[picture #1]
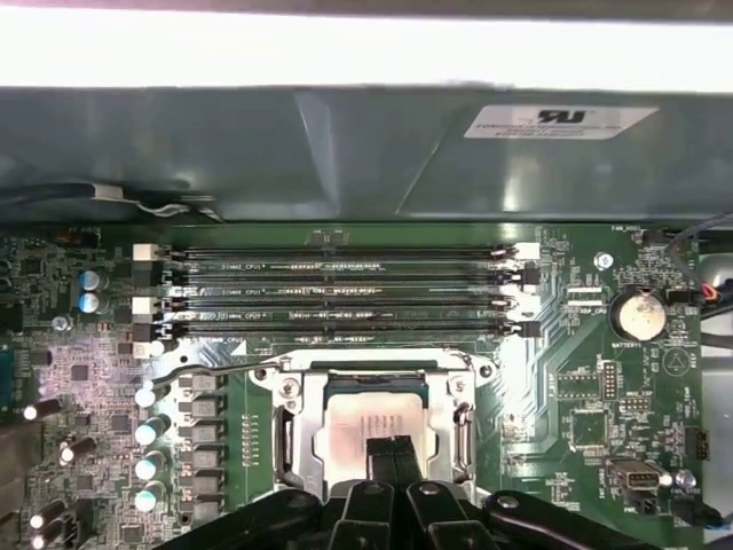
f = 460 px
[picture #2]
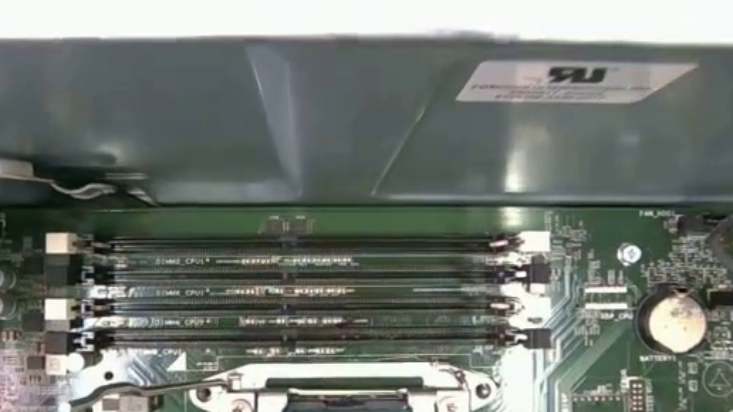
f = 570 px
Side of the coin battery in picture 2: right.
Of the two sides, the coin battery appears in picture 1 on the right.
